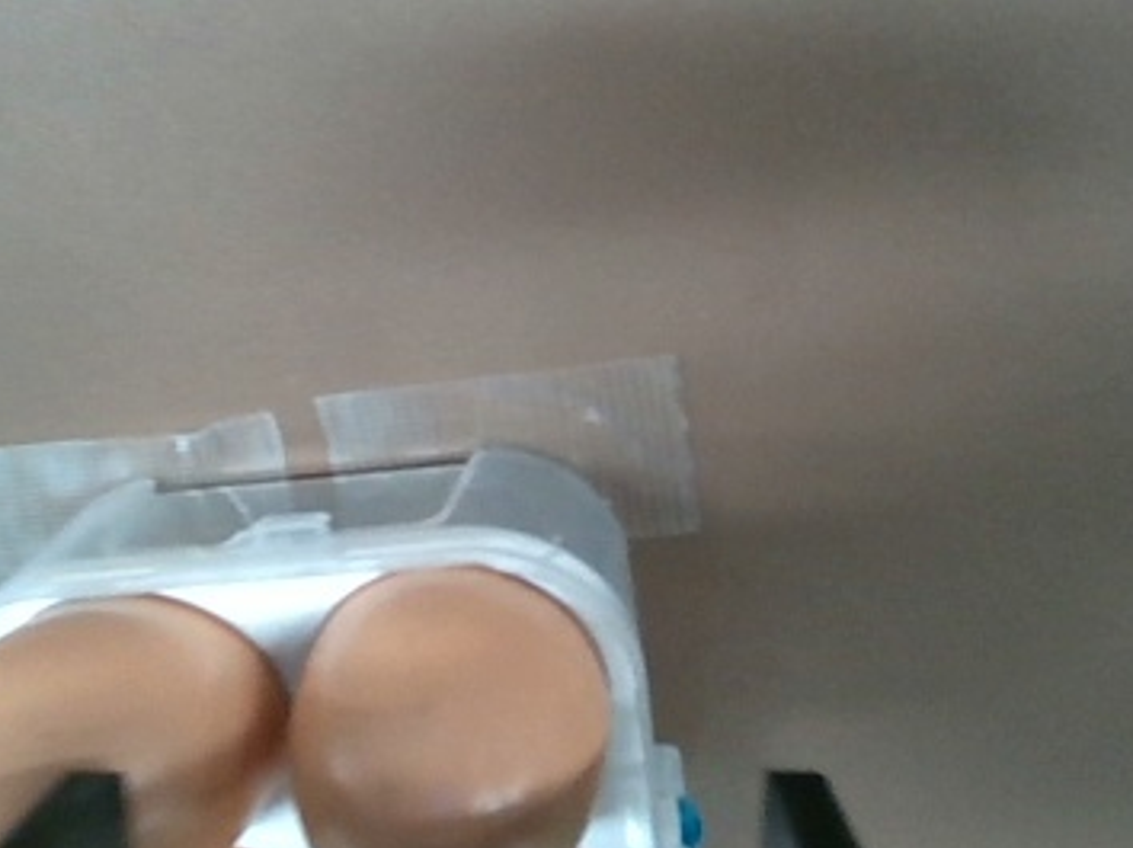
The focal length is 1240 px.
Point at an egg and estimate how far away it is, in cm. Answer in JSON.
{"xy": [449, 715], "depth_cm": 15.1}
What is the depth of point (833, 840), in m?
0.131
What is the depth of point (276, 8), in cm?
17.6
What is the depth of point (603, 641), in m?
0.169
